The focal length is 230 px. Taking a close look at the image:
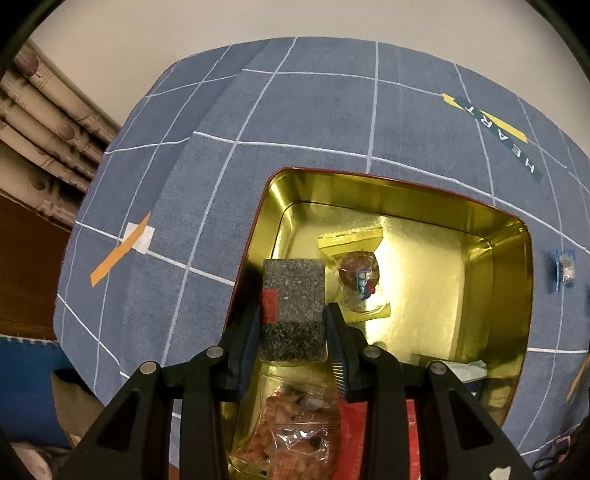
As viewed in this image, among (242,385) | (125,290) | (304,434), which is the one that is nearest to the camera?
(242,385)

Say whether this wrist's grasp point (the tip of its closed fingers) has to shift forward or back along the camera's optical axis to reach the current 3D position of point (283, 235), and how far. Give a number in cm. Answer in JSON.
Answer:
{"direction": "forward", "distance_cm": 2.9}

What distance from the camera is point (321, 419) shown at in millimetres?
105

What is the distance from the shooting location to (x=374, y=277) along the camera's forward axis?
0.414 ft

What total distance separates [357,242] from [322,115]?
13.8cm

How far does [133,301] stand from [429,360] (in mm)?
243

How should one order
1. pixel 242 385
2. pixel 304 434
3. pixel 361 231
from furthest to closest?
pixel 361 231 > pixel 304 434 > pixel 242 385

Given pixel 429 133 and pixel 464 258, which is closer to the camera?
pixel 464 258

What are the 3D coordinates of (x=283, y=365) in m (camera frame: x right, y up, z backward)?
(-0.006, -0.069, -0.125)

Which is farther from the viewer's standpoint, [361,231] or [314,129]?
[314,129]

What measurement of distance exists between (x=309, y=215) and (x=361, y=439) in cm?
14.9

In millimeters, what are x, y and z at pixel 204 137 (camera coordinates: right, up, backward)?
(-92, 116, -198)

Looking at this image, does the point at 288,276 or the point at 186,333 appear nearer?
the point at 288,276

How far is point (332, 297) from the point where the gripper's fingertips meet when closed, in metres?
0.03

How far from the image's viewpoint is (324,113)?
0.625ft

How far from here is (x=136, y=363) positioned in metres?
0.15

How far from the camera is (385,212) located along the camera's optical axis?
0.15 meters

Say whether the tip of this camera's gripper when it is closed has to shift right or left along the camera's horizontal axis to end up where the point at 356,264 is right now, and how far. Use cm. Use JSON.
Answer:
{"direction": "right", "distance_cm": 3.6}

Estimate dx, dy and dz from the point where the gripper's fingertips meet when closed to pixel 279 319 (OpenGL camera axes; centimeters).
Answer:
(-0.7, -0.1, 1.5)

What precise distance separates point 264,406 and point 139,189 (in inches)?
9.92

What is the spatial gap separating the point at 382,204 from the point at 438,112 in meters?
0.15

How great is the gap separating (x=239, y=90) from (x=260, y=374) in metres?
0.29

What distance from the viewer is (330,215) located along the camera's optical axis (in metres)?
0.16

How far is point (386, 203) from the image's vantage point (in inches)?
5.39

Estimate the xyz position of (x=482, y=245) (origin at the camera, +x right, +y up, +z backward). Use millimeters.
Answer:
(149, 4, -134)

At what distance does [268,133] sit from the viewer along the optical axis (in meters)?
0.20

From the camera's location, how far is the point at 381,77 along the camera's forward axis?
194 mm
